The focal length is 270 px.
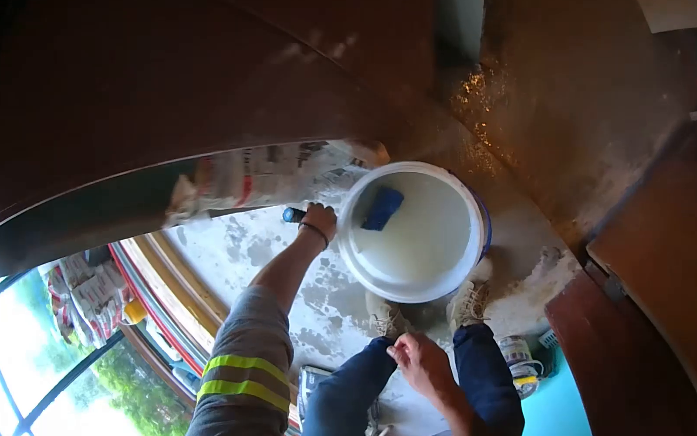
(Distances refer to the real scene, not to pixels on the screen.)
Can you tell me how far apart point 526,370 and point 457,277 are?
48.8 cm

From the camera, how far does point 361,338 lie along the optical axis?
0.986 meters

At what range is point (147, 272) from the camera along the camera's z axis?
116.1cm

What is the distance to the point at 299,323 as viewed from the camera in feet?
3.477

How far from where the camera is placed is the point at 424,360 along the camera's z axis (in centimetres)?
36.9

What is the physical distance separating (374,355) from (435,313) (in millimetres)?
326

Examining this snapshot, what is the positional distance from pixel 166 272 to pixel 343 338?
0.969 metres

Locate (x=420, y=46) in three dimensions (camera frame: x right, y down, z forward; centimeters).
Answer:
(10.8, -27.5, 35.3)

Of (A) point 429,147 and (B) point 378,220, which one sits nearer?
(B) point 378,220

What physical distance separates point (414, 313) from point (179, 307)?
1157 millimetres

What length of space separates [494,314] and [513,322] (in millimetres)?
90

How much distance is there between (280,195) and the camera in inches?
20.91

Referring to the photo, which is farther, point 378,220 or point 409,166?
point 378,220

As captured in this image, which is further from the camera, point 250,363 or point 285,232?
point 285,232

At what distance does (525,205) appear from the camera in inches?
26.50

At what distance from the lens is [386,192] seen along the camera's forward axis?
0.579 metres

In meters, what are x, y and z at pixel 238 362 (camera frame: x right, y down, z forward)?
(-0.117, 0.148, 0.233)

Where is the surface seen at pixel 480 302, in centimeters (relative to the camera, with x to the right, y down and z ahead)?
(38.2, 24.2, 68.3)

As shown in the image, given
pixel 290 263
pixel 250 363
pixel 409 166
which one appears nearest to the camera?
pixel 250 363

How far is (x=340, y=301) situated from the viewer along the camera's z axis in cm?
97.3

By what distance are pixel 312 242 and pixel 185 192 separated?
28.7cm

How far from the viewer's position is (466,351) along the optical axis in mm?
558

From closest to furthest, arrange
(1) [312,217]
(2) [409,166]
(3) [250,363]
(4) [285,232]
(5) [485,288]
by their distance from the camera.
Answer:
(3) [250,363], (2) [409,166], (1) [312,217], (5) [485,288], (4) [285,232]
